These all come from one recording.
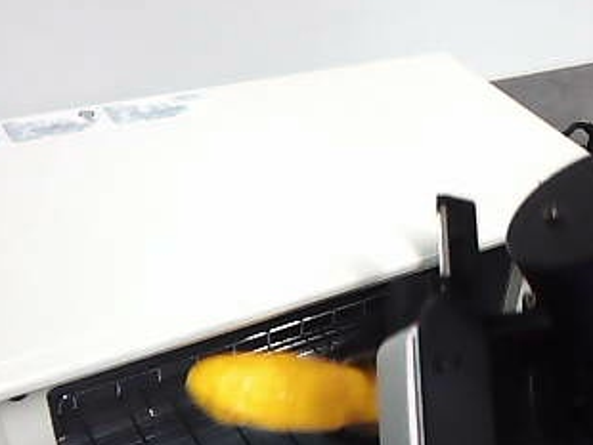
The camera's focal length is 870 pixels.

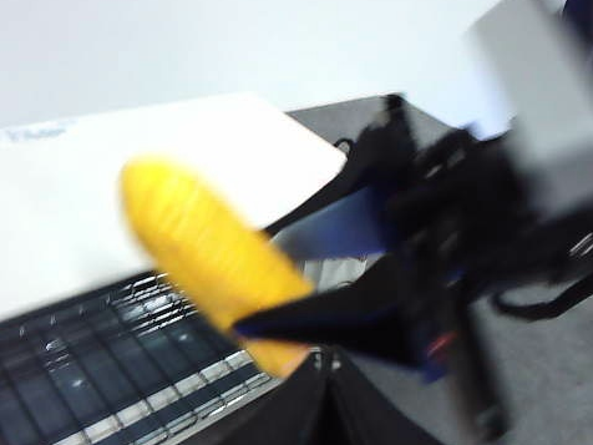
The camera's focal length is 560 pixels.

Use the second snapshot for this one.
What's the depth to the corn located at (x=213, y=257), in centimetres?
23.0 centimeters.

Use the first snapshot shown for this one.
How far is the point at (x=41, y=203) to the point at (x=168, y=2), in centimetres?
43.6 centimeters.

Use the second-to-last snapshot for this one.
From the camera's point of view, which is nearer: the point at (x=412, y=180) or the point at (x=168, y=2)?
The point at (x=412, y=180).

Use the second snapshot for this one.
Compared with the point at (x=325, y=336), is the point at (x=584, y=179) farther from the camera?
No.

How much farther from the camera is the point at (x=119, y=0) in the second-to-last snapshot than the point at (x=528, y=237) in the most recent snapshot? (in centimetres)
60.3 centimeters.

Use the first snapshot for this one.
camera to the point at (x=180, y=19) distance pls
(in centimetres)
84.5 centimeters.

